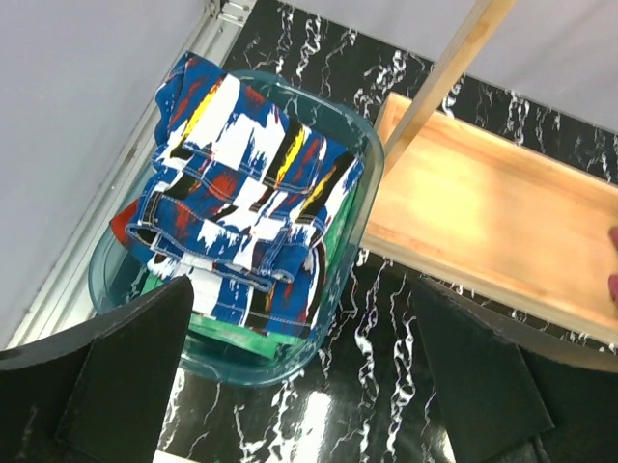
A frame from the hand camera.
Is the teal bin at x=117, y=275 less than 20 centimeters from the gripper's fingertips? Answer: No
